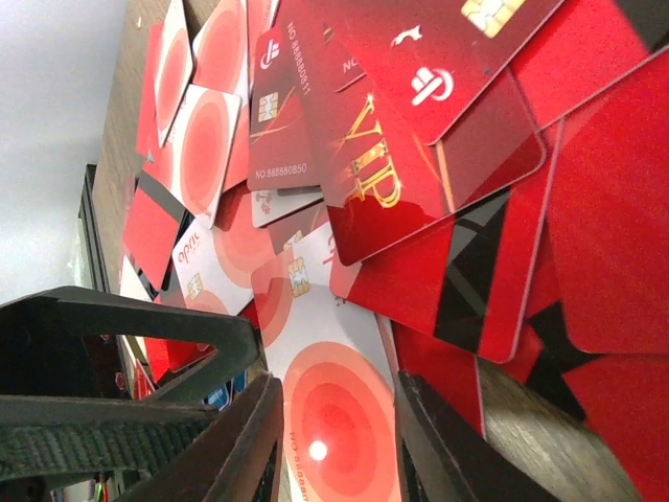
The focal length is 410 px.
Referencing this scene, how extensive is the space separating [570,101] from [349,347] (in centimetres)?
7.6

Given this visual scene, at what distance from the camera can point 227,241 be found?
0.542 ft

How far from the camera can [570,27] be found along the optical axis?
68 mm

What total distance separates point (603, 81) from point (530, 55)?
0.014 metres

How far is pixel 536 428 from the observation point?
7.6cm

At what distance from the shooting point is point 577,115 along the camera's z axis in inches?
2.66

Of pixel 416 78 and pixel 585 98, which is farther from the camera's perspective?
pixel 416 78

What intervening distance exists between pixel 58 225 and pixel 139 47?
0.324 metres

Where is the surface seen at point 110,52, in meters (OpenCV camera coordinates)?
(-0.221, -0.197, 0.402)

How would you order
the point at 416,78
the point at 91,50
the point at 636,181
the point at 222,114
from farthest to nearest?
the point at 91,50, the point at 222,114, the point at 416,78, the point at 636,181

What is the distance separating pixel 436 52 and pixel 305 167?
0.159ft

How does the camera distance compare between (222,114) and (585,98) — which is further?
(222,114)

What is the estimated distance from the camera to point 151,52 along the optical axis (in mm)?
269

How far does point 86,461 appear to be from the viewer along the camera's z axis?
0.251 feet

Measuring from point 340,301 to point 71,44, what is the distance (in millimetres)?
423

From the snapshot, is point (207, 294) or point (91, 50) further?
point (91, 50)

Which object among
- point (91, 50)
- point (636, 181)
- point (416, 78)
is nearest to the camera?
point (636, 181)

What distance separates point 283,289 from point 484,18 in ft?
0.305

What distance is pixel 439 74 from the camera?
8.5 cm

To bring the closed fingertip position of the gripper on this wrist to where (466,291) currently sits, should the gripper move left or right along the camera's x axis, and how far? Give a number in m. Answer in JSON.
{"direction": "right", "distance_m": 0.026}

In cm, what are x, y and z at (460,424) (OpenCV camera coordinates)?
(2.2, 2.9, 6.8)

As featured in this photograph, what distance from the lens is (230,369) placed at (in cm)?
14.6

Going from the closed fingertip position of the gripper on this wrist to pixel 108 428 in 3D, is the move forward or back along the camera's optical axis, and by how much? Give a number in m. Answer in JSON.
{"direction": "back", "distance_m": 0.019}

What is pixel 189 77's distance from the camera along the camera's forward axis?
200 mm

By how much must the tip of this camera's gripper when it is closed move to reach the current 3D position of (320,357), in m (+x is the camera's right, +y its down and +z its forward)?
(-0.005, -0.003, 0.025)

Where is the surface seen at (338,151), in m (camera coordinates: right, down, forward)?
(0.002, -0.027, 0.109)

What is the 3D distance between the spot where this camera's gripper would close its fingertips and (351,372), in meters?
0.016
